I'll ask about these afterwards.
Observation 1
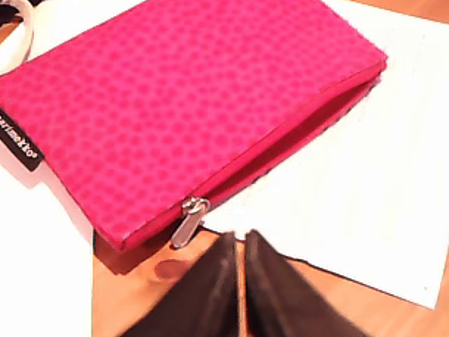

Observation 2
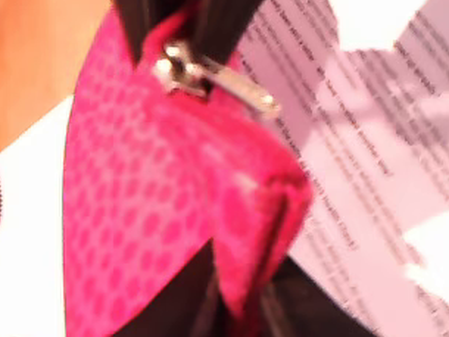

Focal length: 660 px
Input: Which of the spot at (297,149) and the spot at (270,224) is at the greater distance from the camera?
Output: The spot at (297,149)
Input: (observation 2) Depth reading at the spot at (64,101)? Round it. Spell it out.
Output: Thirty-four centimetres
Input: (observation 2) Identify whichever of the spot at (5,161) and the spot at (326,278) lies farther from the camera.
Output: The spot at (5,161)
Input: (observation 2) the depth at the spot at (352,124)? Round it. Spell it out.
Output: Twenty-six centimetres
